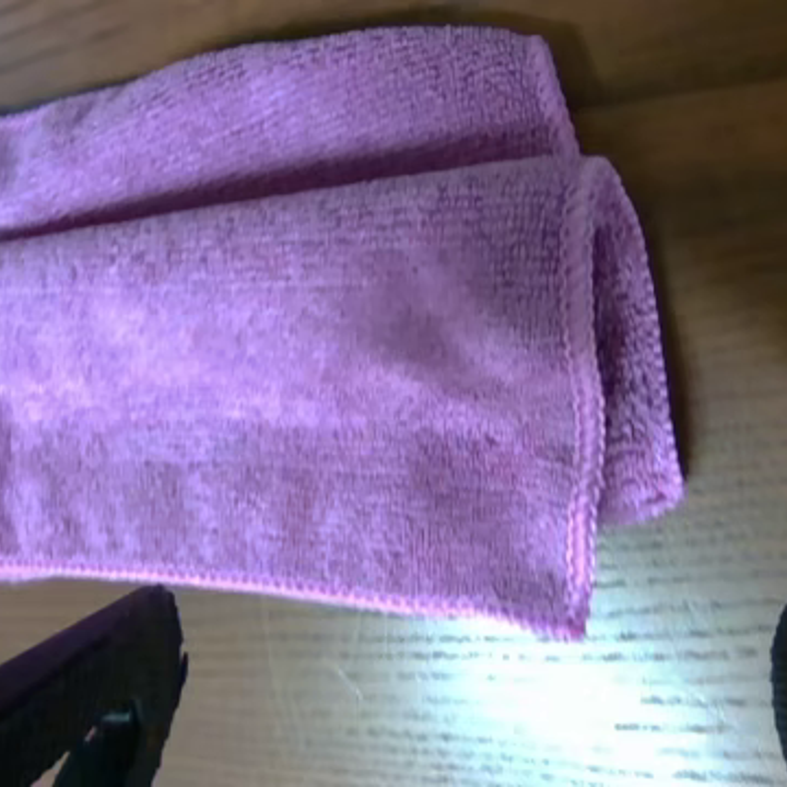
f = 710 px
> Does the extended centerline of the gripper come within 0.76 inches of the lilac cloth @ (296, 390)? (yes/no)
no
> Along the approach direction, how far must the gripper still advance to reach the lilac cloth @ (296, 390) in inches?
2.4 inches more.
